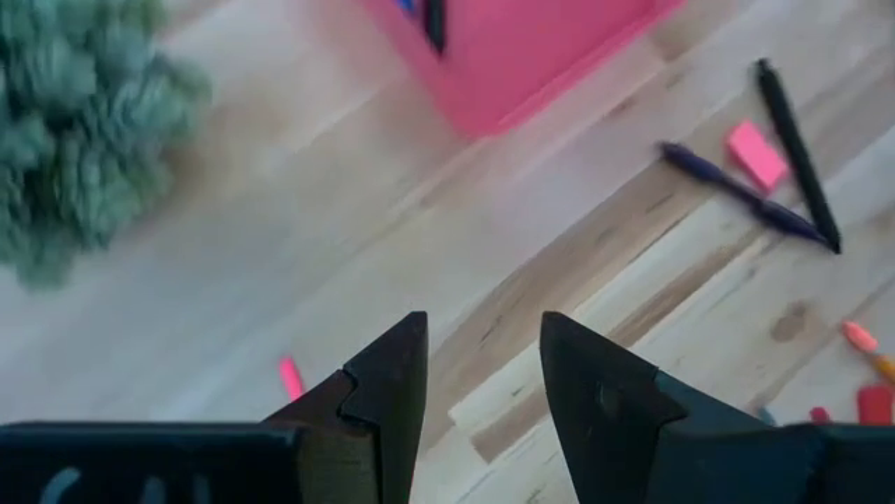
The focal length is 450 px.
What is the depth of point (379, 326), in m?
0.27
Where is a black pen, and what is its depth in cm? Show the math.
Pixel: (769, 81)
Opposite edges: (760, 60), (835, 253)
Size in pixels = √((835 - 760)² + (253 - 60)²) = 207 px
True size ≈ 14.6 cm
Depth = focal length · true size / size in pixels = 450 · 14.6 / 207 = 31.7 cm
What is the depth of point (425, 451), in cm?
28.1
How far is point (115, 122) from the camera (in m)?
0.16
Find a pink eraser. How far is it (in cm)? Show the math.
Pixel: (753, 151)
Opposite edges: (735, 129), (778, 181)
Size in pixels = √((778 - 735)² + (181 - 129)²) = 67 px
True size ≈ 4.7 cm
Depth = focal length · true size / size in pixels = 450 · 4.7 / 67 = 31.6 cm
